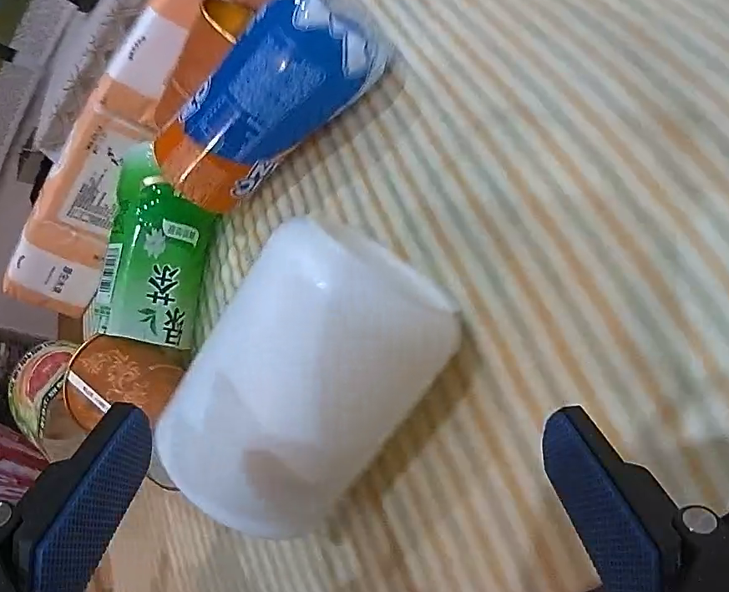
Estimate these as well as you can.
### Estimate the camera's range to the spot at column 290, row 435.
6.1 inches

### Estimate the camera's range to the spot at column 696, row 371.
5.0 inches

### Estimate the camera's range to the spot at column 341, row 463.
6.5 inches

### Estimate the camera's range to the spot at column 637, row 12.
6.1 inches

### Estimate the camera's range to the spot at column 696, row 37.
5.5 inches

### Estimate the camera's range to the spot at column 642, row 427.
5.3 inches

